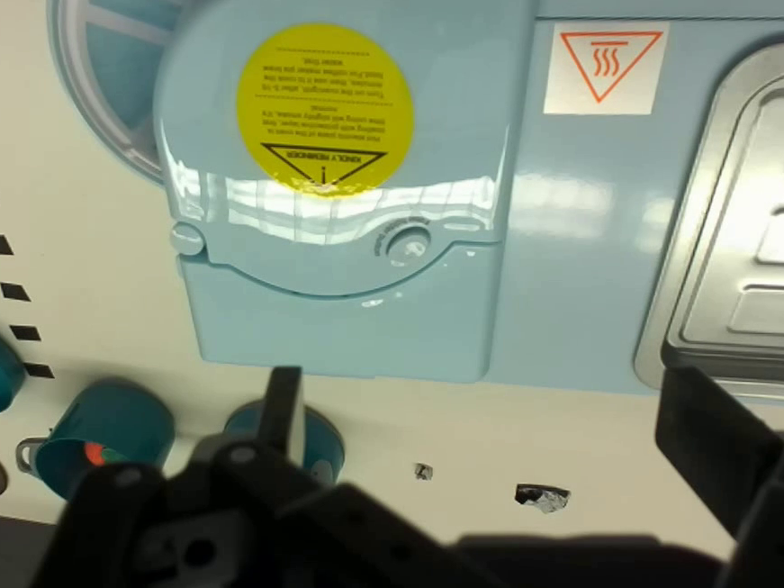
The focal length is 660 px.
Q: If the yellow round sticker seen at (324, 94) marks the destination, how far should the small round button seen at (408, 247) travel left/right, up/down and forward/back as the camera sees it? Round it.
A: Left 3 centimetres, up 5 centimetres, back 3 centimetres.
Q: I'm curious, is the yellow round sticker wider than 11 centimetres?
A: No.
